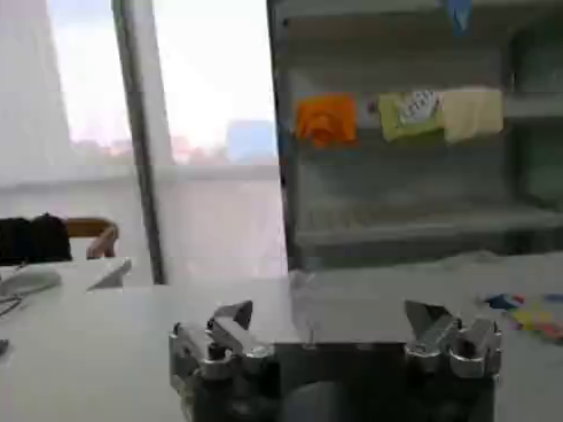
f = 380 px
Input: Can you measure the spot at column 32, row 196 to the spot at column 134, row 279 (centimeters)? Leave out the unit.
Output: 63.6
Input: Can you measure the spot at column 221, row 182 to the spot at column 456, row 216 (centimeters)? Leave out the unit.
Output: 105.4
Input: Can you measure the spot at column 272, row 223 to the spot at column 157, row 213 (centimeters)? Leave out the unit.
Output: 56.6
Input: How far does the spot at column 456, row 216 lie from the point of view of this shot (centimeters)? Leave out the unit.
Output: 126.5
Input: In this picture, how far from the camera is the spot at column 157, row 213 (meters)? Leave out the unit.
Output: 1.888
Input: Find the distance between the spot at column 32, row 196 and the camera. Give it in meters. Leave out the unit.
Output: 1.938
